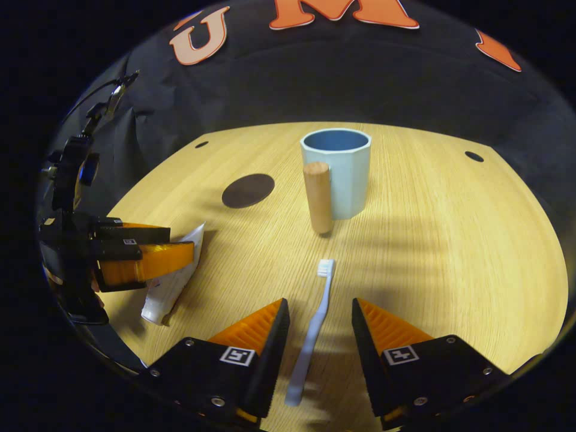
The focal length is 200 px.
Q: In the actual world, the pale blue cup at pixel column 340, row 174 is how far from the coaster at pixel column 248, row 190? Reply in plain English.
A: Straight line: 0.180 m.
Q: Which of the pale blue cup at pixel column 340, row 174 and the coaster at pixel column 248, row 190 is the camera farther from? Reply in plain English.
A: The coaster is the more distant one.
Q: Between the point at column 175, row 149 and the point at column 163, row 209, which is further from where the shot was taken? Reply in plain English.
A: The point at column 175, row 149 is farther.
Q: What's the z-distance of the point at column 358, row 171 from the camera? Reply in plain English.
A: Close to 0.185 m.
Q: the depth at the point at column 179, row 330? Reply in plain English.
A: About 0.160 m.
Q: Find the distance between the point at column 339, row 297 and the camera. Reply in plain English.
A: The depth is 0.160 m.
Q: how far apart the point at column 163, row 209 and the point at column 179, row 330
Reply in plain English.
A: approx 0.283 m
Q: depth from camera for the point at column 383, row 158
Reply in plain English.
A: Roughly 0.327 m from the viewpoint.
